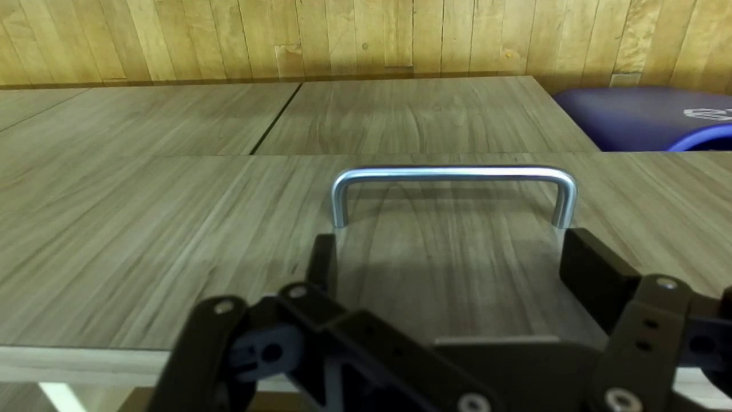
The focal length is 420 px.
- Estimate how far from the lens the spot at pixel (293, 93) is. Use inches. Just the number.
= 29.7
- Give the depth of the spot at pixel (542, 363) relative to the camera. Use inches. Just the number.
= 3.4
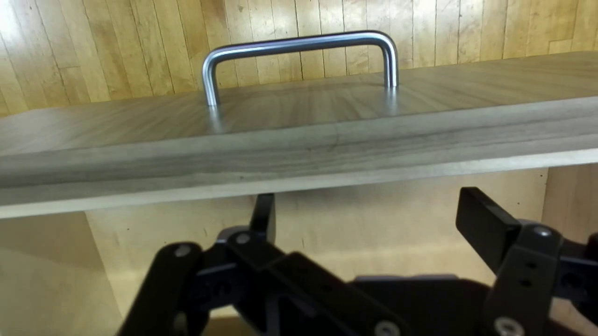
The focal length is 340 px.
- Estimate how far from the lens the spot at pixel (251, 29) is. Use inches. Just the number.
= 33.8
- Give the depth of the spot at pixel (523, 53) relative to the camera. Use inches. Just the number.
= 34.7
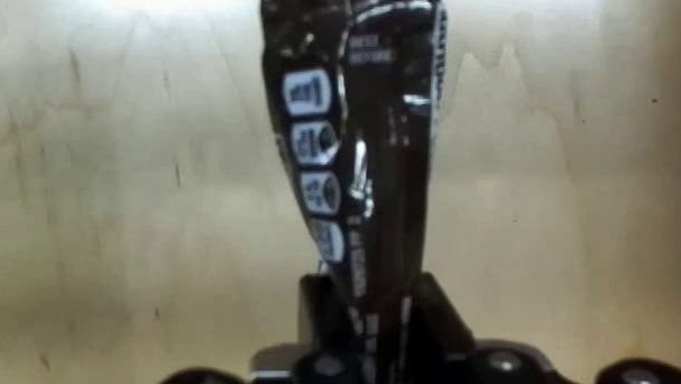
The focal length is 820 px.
- Estimate how far from the lens the spot at pixel (670, 284) is. Use inches. Just the number.
= 12.1
- Give the depth of the dark brown wrapped bar at (357, 93) relative to the camera. Use inches. Just the number.
= 5.5
